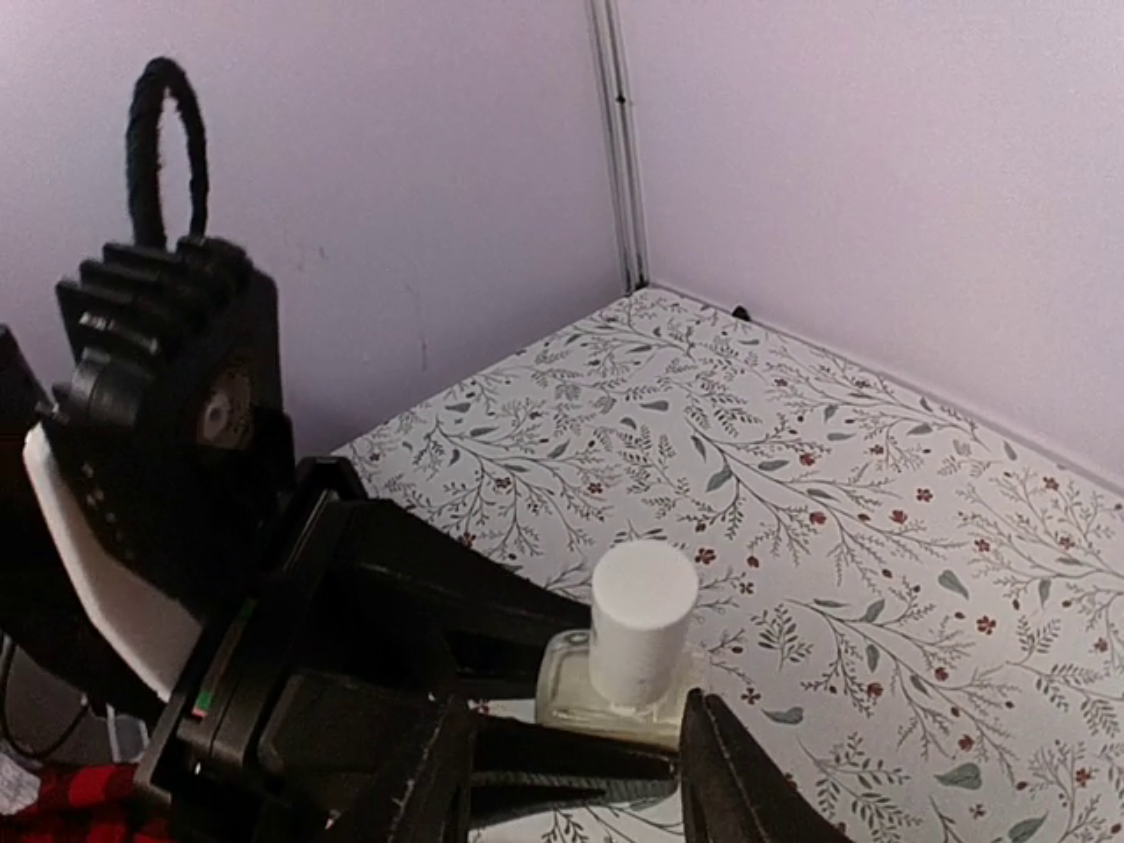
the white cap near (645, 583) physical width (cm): 1.4
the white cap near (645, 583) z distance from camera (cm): 8.1
